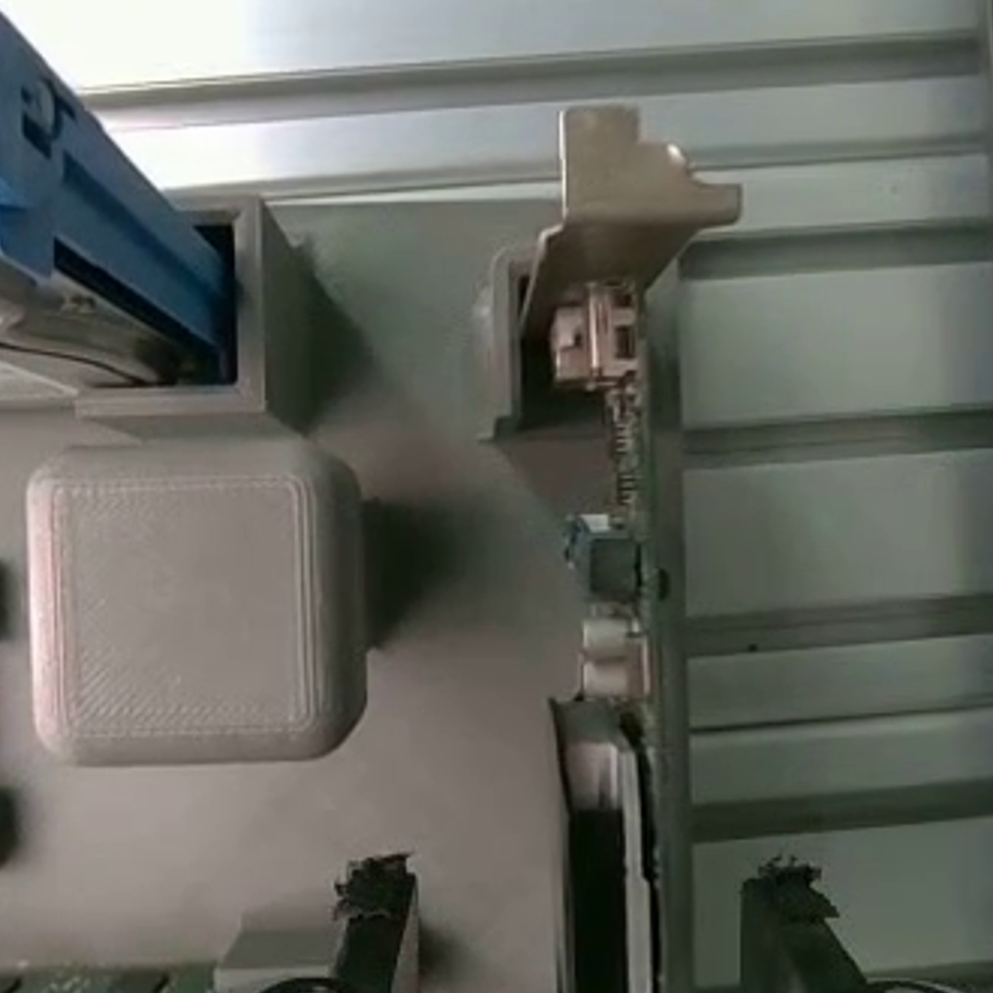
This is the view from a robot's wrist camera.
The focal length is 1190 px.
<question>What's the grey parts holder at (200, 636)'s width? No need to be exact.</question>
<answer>Approximately 3 centimeters.</answer>
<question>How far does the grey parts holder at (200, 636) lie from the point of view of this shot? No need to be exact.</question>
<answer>Roughly 10 centimeters.</answer>
